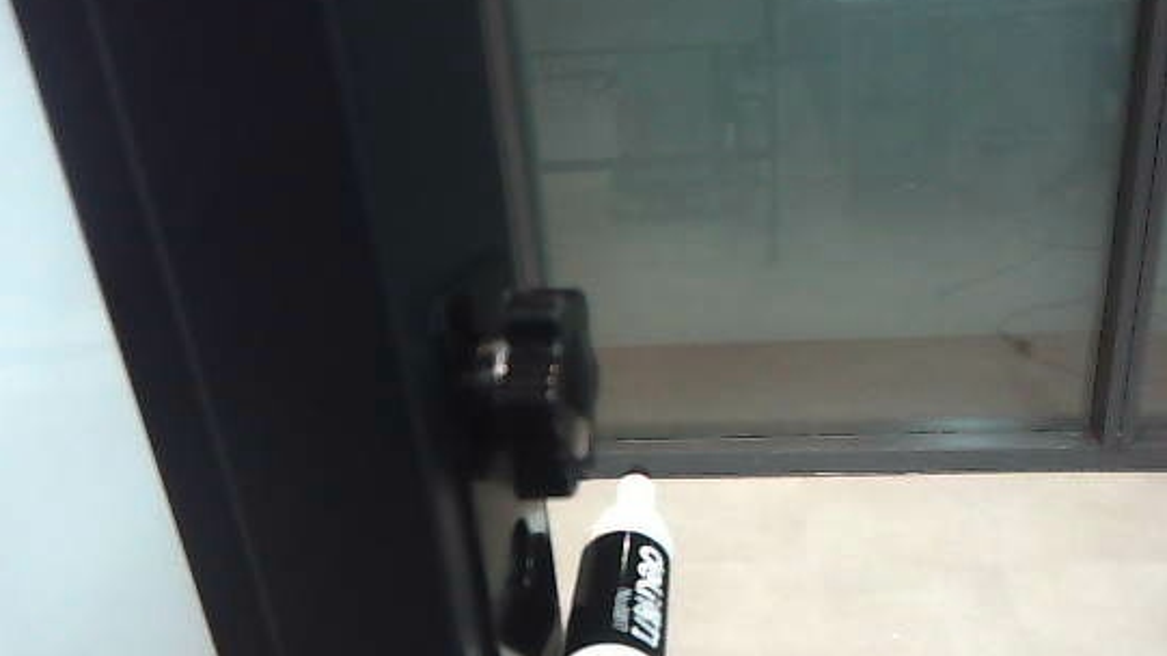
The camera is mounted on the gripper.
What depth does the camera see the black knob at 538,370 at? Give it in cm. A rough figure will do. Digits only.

10

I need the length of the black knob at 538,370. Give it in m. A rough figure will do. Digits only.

0.02

